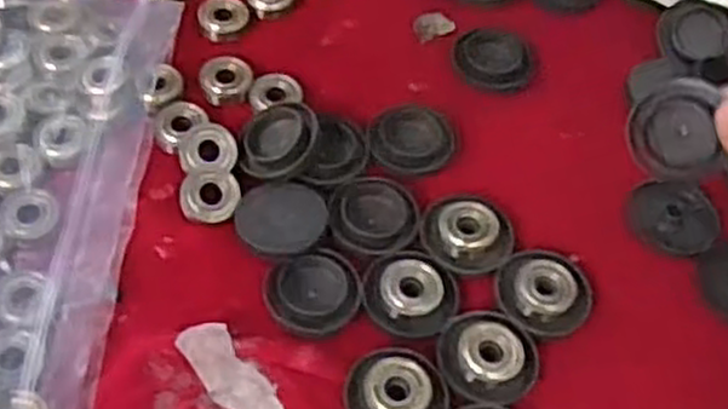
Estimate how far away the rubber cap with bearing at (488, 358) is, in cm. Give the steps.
Edge pixels: (436, 357), (539, 357)
Physical span ≈ 3.4 cm
Span in pixels = 539 - 436 = 103 px
Focal length ≈ 930 px
Distance from the camera = focal length × physical span / span in pixels = 930 × 3.4 / 103 = 30.7 cm
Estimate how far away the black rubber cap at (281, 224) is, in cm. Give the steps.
Edge pixels: (233, 219), (329, 219)
Physical span ≈ 3.5 cm
Span in pixels = 329 - 233 = 96 px
Distance from the camera = focal length × physical span / span in pixels = 930 × 3.5 / 96 = 33.9 cm
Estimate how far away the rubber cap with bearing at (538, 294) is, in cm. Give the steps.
Edge pixels: (495, 294), (593, 294)
Physical span ≈ 3.5 cm
Span in pixels = 593 - 495 = 98 px
Distance from the camera = focal length × physical span / span in pixels = 930 × 3.5 / 98 = 33.2 cm
